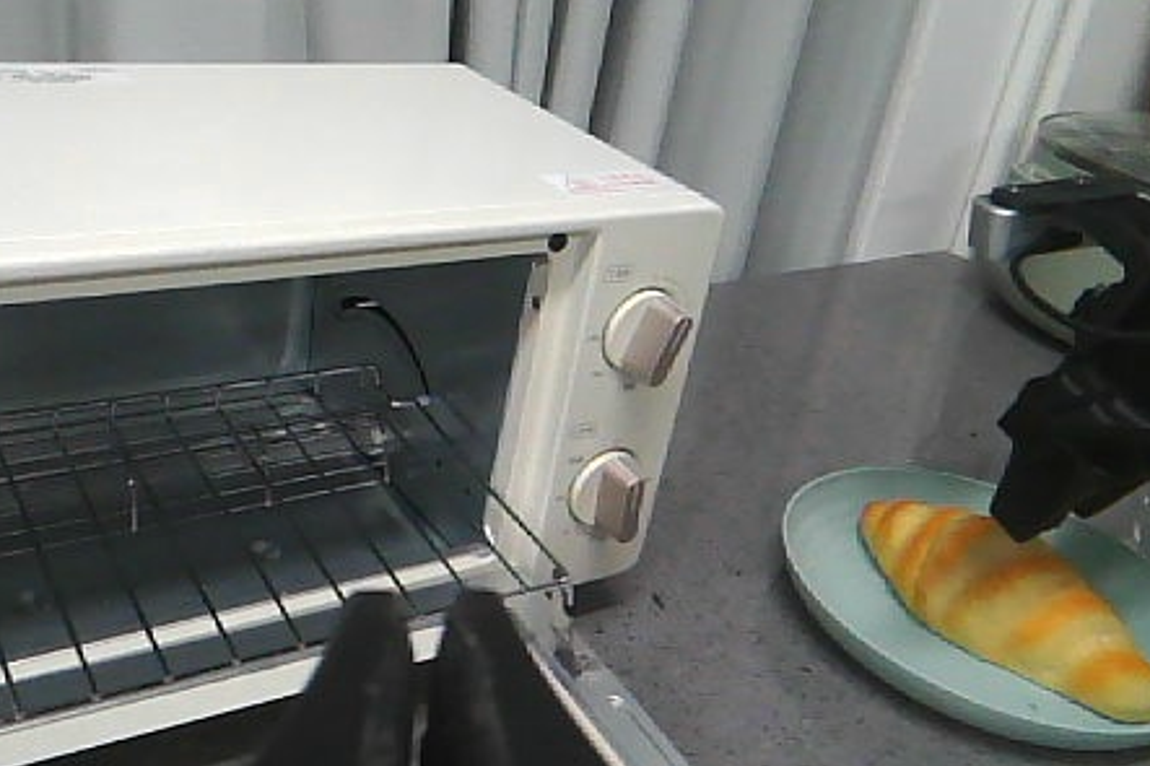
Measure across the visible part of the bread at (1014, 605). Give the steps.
Real span ≈ 6.3 cm
Edges: (989, 661), (1044, 543)
Apparent span = sqrt((1044 - 989)^2 + (661 - 543)^2) = 130 px
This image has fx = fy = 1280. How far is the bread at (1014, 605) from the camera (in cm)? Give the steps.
Distance from the camera = focal length * real span / apparent span = 1280 * 6.3 / 130 = 62.0 cm
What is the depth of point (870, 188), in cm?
106.2
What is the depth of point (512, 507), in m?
0.520
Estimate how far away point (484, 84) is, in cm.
60.6
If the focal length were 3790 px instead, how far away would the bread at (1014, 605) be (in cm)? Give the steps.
Distance from the camera = focal length * real span / apparent span = 3790 * 6.3 / 130 = 183.7 cm
